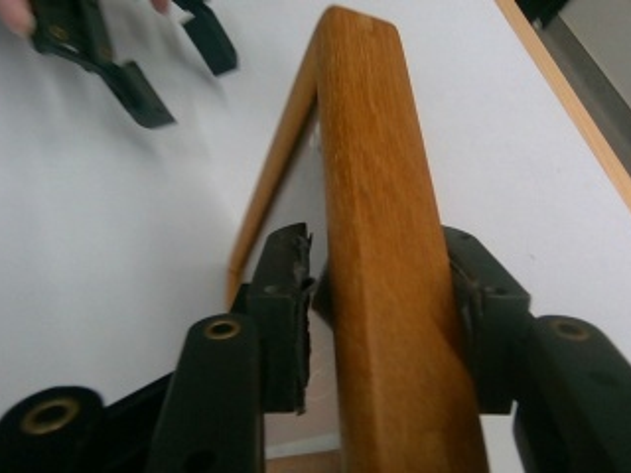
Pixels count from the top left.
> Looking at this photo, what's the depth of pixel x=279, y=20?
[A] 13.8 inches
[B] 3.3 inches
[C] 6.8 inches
A
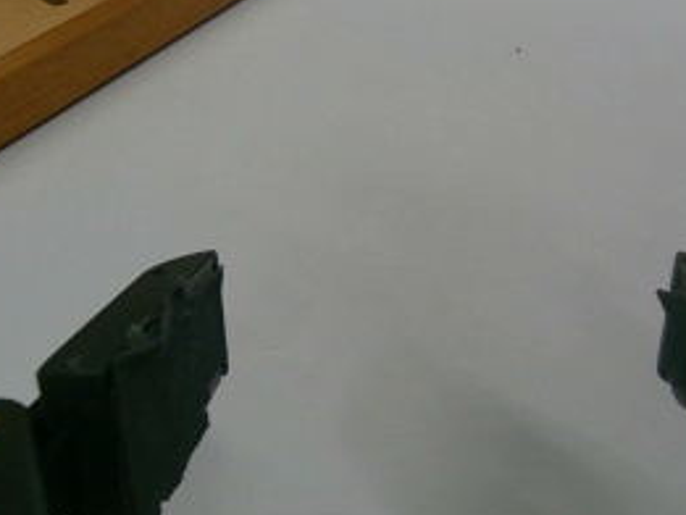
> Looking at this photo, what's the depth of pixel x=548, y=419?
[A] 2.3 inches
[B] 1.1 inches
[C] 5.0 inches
C
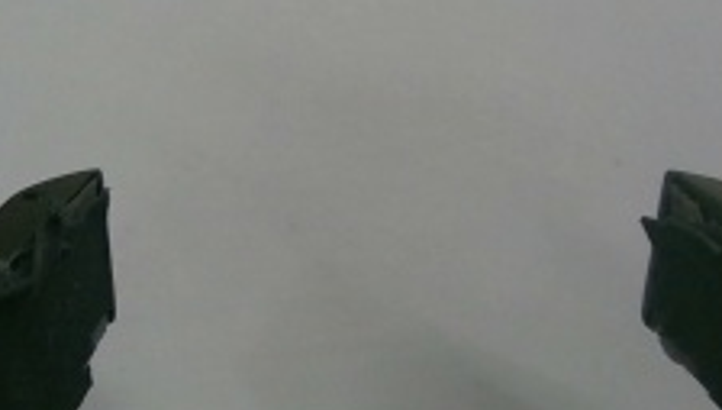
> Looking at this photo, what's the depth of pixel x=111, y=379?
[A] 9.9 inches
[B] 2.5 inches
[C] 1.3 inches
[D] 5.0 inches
D
